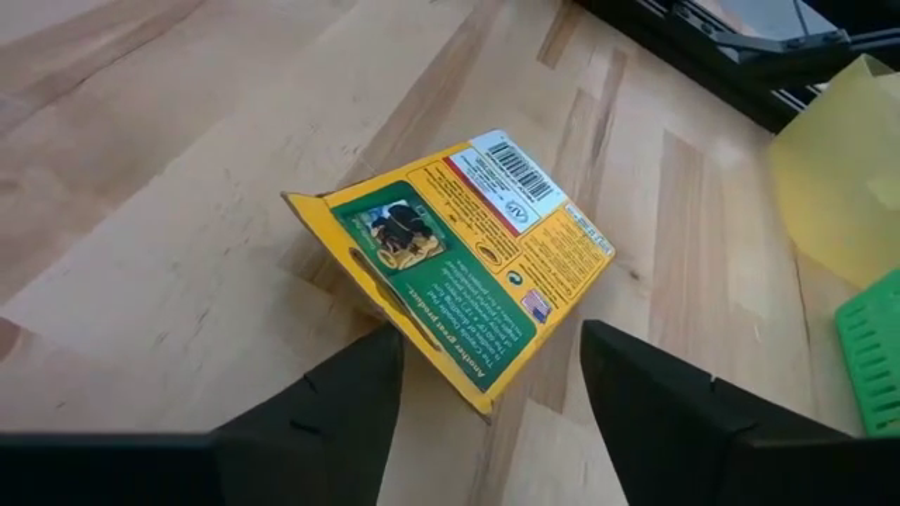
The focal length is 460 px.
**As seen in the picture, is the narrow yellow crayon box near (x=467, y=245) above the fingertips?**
yes

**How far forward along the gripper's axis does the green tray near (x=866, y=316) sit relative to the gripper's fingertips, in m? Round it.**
0.10

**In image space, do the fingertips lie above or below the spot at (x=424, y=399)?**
above

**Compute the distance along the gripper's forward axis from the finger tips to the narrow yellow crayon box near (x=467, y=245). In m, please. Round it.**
0.04

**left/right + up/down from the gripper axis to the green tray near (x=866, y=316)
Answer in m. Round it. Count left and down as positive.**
[-0.19, +0.05]

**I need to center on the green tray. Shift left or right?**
right

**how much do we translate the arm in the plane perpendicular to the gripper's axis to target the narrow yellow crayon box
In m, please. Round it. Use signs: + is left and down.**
[+0.01, -0.01]

